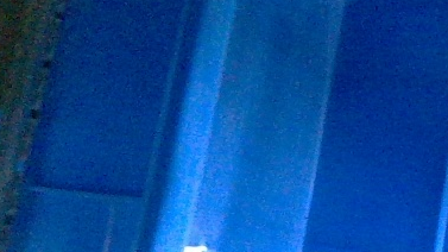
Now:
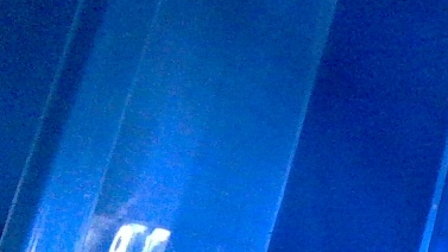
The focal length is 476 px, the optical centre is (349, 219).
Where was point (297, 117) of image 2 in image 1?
[318, 113]
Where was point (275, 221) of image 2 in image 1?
[308, 207]
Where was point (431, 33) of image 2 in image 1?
[430, 26]
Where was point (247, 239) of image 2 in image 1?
[286, 224]
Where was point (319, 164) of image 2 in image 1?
[341, 153]
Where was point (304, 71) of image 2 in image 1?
[320, 73]
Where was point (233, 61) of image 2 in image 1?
[260, 69]
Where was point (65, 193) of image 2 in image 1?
[184, 156]
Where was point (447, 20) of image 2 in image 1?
[442, 12]
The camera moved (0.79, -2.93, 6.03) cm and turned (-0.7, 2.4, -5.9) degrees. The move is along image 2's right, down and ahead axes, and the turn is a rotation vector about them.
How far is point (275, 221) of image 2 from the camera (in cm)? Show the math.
Match in image 1: (308, 207)
Lens distortion: small
With the camera's turn undone = (308, 207) rotated by (0.7, -2.4, 5.9) degrees = (290, 196)
Parallax in y = 196 - 221 = -25 px
Pixels from centre = 196 - 219 = -23 px
Depth = (focal length * move down - pixels from centre * move ahead) / parallax = (476 * (-2.93) - (-23) * 6.03) / (-25) = (-1394.68 - (-138.69)) / (-25) = -1255.99 / (-25) = 50.2 cm
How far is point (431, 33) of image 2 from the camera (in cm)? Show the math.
Match in image 1: (430, 26)
Lens distortion: small
With the camera's turn undone = (430, 26) rotated by (0.7, -2.4, 5.9) degrees = (430, 29)
Parallax in y = 29 - 33 = -4 px, too small to triangulate
Depth ~ 49.3 cm
